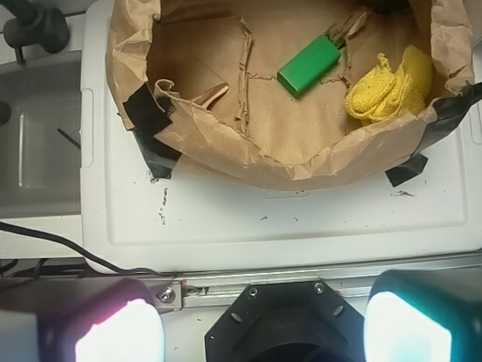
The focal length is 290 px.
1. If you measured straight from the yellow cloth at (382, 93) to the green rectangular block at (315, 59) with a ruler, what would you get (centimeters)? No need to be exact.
around 7 centimeters
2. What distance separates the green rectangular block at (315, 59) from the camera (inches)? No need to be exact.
around 11 inches
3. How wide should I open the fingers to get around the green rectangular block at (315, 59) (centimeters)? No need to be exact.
around 3 centimeters
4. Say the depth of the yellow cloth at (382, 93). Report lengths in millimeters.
around 247 millimeters
